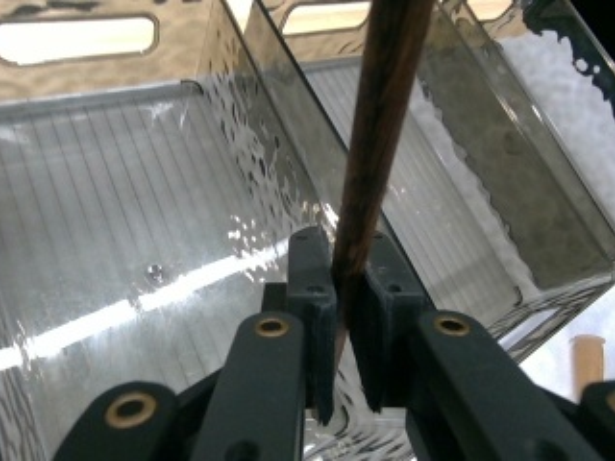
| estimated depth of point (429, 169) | 35.2 cm |
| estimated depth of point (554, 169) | 30.2 cm |
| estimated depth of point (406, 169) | 34.2 cm |
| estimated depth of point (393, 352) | 7.7 cm |
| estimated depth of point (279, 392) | 5.7 cm |
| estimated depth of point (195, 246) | 25.1 cm |
